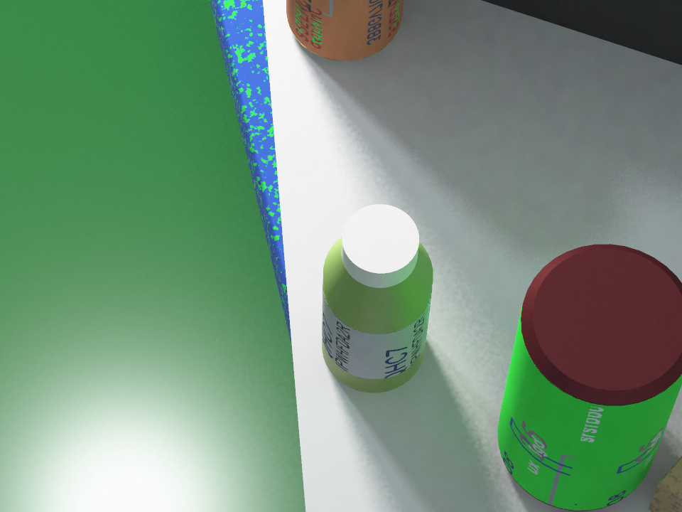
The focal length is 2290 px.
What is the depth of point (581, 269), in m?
0.86
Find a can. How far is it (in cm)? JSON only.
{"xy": [592, 376], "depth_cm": 84.2}
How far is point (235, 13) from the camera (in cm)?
105.4
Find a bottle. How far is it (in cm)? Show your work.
Location: (376, 301)
Opposite edges: (322, 295), (429, 301)
Size in pixels = √((429 - 322)² + (301 - 295)²) = 107 px
Actual size ≈ 4.3 cm
Distance from the camera = focal length × actual size / size in pixels = 2290 × 4.3 / 107 = 92.0 cm
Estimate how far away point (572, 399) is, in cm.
84.6
